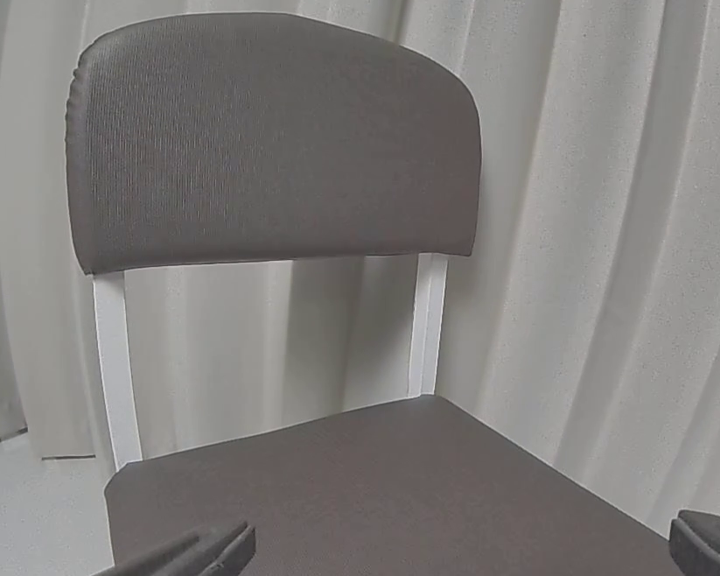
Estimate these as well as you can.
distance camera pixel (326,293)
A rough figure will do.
0.65 metres
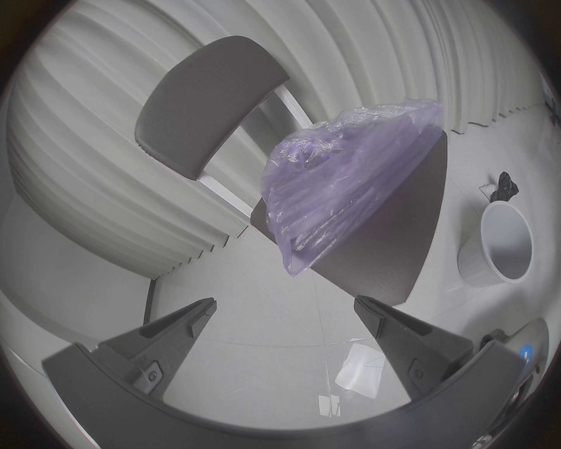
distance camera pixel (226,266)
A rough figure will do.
1.06 metres
